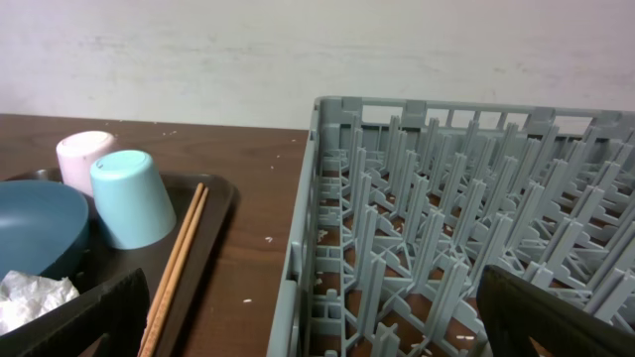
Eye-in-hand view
Give me the direct distance from the chopsticks near x=177, y=263 to the cups near x=129, y=196.

7.8 centimeters

Measure the straight-line distance from the grey rack near x=467, y=238 to the tissue near x=35, y=296.

37.3 centimeters

In this picture, how far from the camera is the chopsticks near x=177, y=263?

30.6 centimeters

